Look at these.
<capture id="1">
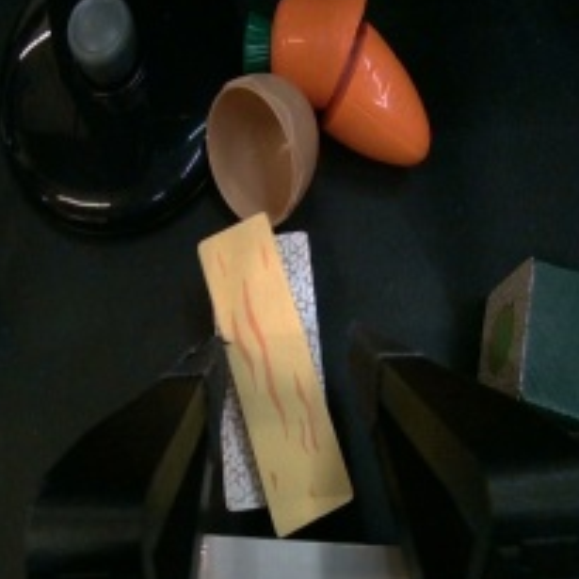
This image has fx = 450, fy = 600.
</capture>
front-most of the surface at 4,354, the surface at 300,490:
surface at 300,490
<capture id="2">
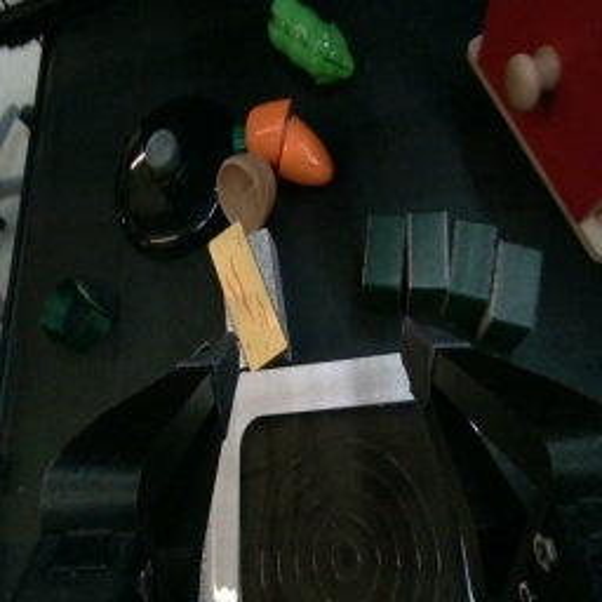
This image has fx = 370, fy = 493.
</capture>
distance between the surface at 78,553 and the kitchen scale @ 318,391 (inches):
7
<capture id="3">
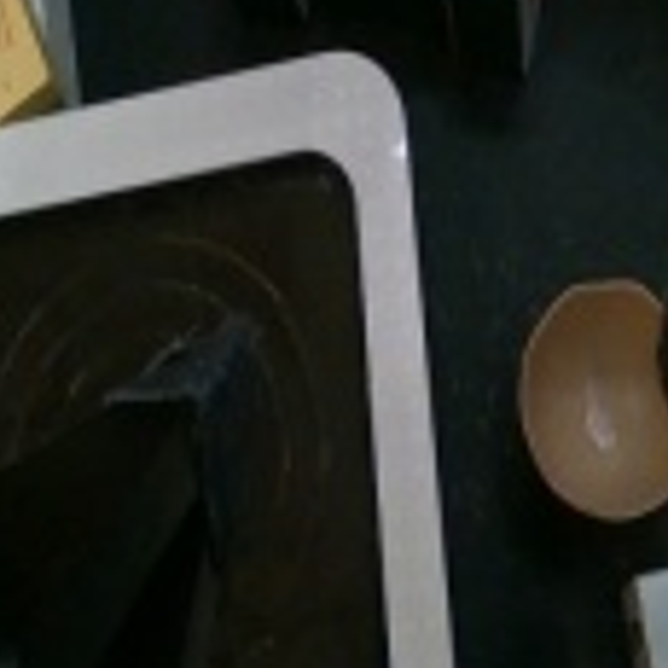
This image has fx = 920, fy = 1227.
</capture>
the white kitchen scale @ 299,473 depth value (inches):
10
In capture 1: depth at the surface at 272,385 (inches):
6
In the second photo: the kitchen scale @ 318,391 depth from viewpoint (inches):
10
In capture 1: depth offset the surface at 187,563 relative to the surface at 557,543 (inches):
1
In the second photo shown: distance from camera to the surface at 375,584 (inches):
8
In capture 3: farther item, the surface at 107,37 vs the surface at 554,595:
surface at 107,37
